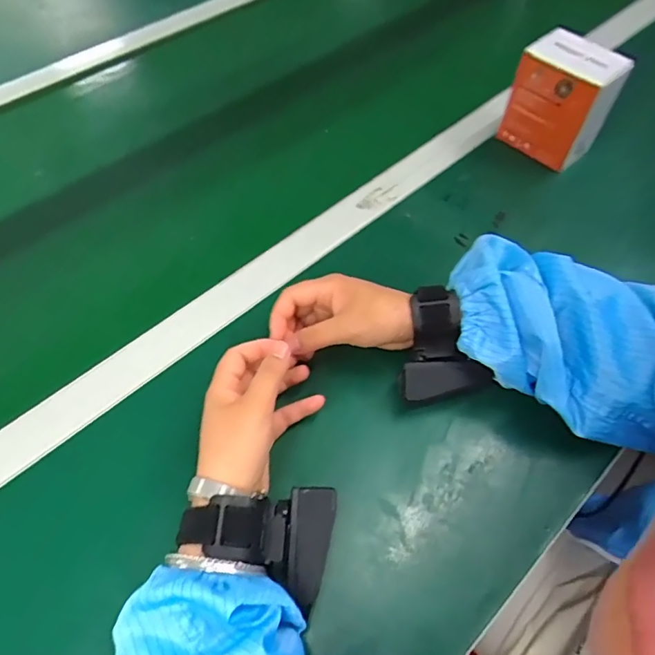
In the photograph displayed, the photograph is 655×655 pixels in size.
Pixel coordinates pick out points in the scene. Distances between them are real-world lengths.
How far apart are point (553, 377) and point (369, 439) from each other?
0.141m

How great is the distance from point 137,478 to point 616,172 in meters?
0.559

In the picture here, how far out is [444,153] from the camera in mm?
562

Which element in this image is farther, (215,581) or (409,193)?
(409,193)

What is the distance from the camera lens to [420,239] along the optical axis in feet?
1.657

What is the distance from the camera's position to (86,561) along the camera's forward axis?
1.161ft

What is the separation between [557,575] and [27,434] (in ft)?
1.529

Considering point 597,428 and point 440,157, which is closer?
point 597,428

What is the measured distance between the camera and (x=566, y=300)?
35.3 centimetres

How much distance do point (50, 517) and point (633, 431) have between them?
1.380 ft

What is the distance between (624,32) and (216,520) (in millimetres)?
849

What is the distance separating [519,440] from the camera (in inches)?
15.55

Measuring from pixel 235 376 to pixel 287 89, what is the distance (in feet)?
1.747

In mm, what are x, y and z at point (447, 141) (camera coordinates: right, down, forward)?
(133, -206, 560)

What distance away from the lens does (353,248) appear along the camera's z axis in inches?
19.47

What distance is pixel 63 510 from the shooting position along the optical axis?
14.23 inches

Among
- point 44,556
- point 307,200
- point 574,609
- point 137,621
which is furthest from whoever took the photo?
point 307,200

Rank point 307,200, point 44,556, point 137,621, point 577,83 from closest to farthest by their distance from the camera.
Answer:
point 137,621 → point 44,556 → point 577,83 → point 307,200

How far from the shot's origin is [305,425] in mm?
392

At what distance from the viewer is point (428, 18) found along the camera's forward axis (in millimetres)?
716

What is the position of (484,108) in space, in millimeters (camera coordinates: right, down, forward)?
(181, -252, 581)

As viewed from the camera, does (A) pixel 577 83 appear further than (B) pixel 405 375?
Yes

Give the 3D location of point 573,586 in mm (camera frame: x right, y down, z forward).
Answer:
(218, 229, 447)
